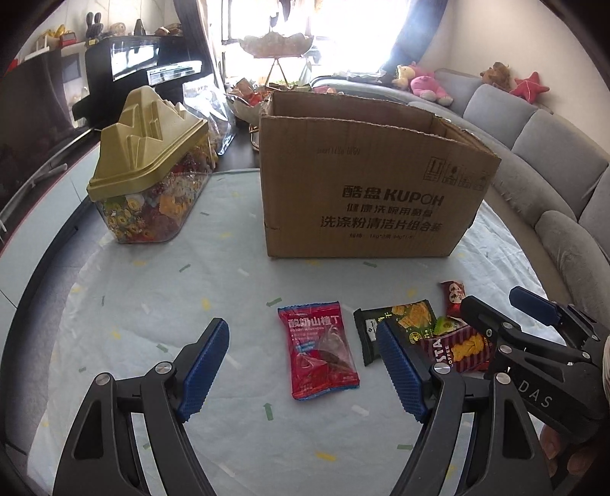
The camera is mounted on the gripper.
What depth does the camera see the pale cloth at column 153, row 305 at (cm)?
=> around 20.6 cm
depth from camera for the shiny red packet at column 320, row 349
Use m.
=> around 0.174 m
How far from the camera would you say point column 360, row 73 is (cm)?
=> around 159.8 cm
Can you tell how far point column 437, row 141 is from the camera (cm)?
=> around 14.9 cm
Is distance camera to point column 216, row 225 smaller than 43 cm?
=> yes
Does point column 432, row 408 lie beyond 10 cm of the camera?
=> no
